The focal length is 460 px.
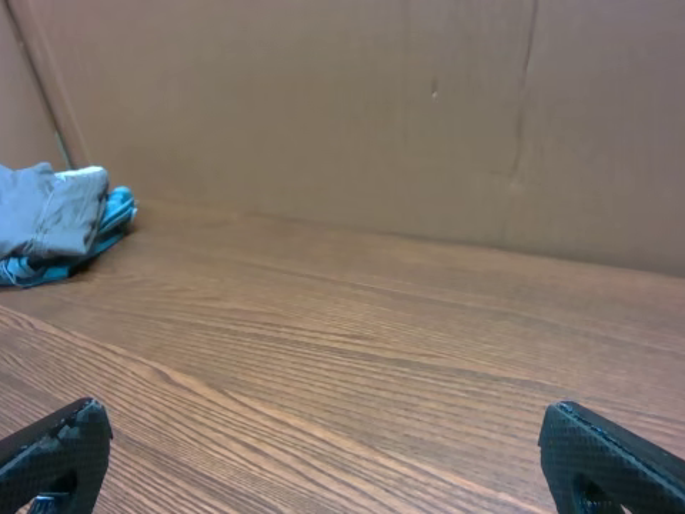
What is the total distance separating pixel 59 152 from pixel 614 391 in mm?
1079

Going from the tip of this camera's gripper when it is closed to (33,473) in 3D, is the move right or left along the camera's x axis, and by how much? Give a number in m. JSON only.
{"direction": "left", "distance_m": 0.044}

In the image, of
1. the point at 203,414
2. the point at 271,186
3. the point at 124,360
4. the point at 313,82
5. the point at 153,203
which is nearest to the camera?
the point at 203,414

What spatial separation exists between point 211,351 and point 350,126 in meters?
0.358

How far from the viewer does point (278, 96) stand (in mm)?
655

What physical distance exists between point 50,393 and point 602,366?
0.474 metres

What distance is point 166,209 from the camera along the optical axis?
82.8 centimetres

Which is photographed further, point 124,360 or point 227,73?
point 227,73

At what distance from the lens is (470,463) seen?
314 mm

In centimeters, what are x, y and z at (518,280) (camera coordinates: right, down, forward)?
(20.4, 2.7, 54.4)

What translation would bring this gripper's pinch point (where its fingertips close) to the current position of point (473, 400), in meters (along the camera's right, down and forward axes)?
(0.106, 0.078, 0.272)

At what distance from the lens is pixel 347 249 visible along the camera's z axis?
641 millimetres

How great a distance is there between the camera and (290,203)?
741 mm

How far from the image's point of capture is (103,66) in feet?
2.560

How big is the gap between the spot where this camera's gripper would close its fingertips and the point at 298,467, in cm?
24.6

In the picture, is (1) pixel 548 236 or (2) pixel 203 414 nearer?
(2) pixel 203 414

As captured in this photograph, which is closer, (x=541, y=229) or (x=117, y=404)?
(x=117, y=404)

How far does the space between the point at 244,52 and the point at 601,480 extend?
26.70 inches

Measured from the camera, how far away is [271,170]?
28.59 inches

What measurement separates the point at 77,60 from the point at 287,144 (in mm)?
447

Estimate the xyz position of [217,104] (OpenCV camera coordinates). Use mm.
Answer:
(-194, -236, 710)

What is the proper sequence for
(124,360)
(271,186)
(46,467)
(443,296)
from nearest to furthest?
1. (46,467)
2. (124,360)
3. (443,296)
4. (271,186)

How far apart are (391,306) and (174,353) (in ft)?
0.742

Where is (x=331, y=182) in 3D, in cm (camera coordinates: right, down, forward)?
(-1.6, -11.1, 68.8)

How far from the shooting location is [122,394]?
384mm

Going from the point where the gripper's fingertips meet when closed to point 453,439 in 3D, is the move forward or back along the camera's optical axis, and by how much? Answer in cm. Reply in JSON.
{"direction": "forward", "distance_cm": 23.9}

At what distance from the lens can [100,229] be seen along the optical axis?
0.644 meters
